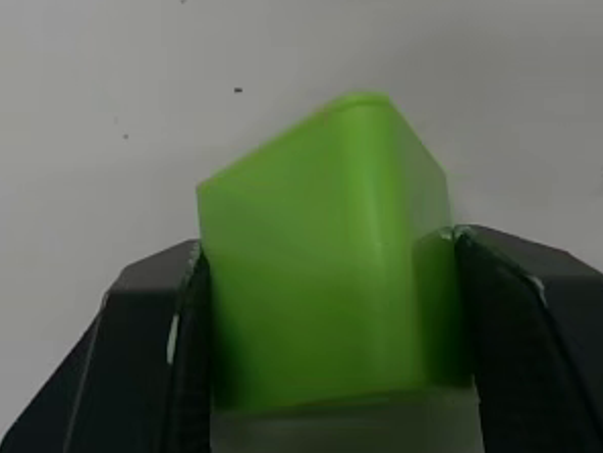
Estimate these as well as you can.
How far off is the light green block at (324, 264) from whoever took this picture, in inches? 3.2
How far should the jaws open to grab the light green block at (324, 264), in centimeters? 2.8
